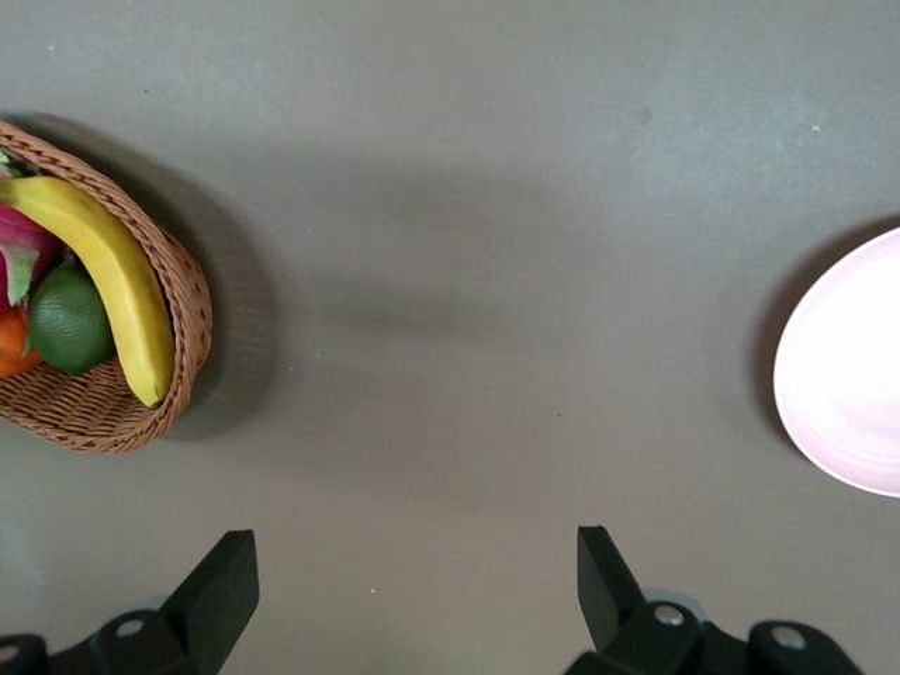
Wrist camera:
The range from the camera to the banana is 415 mm.
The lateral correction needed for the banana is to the left.
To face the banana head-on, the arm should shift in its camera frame up.
